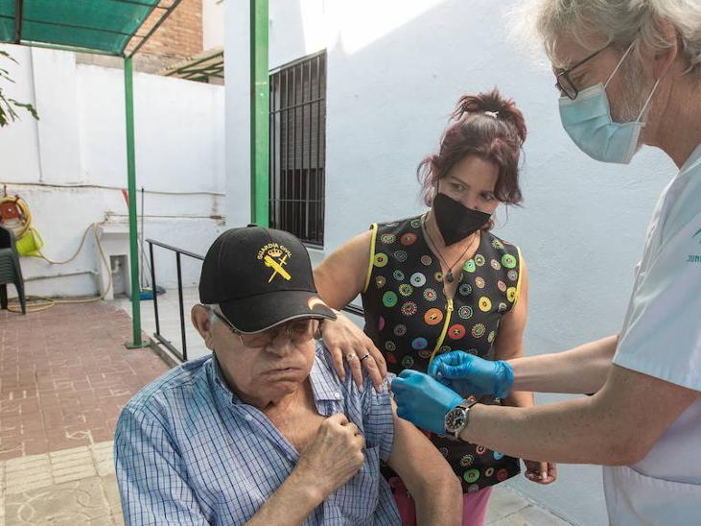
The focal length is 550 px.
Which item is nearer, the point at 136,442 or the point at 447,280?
the point at 136,442

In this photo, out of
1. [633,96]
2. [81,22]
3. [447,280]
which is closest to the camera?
[633,96]

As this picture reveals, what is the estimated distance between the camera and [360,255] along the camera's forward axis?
1659 mm

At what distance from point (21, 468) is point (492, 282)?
3.12 metres

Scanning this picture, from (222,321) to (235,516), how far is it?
43cm

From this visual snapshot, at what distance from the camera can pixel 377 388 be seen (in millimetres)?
1424

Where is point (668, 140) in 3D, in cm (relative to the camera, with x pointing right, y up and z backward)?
(55, 21, -93)

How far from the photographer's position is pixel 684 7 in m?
0.85

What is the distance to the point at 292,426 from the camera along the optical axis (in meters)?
1.34

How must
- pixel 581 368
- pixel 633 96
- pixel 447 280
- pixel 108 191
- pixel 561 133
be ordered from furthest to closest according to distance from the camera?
pixel 108 191 > pixel 561 133 > pixel 447 280 > pixel 581 368 > pixel 633 96

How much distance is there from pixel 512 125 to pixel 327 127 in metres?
3.51

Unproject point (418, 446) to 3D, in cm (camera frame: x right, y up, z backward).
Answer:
(18, -48, -140)

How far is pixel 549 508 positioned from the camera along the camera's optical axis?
2.89 m

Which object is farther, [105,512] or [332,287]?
[105,512]

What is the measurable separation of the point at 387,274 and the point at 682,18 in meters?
0.95

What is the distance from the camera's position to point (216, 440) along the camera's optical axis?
1.23m

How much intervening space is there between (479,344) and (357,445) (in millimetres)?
573

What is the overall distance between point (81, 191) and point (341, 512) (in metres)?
8.35

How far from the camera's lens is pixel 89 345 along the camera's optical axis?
5958 millimetres

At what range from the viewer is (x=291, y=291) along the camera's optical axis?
1.28 meters

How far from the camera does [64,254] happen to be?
330 inches

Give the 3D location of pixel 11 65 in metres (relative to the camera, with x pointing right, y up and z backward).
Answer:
(-4.55, 2.63, -8.00)

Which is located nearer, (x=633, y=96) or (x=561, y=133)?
(x=633, y=96)
